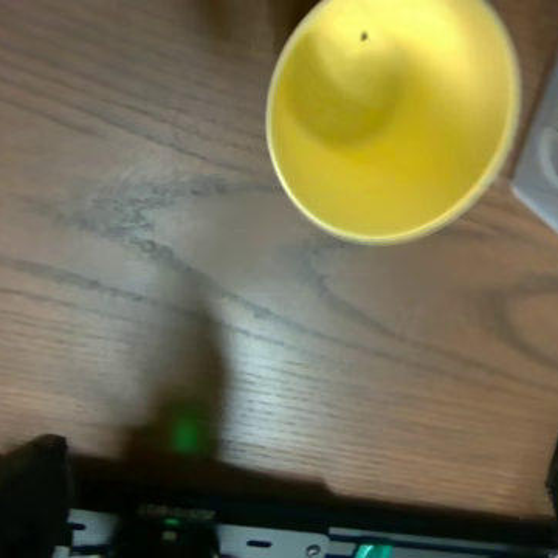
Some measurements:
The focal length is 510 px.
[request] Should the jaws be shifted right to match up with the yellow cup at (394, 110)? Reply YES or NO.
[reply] YES.
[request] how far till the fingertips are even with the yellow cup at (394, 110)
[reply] 15.4 centimetres.
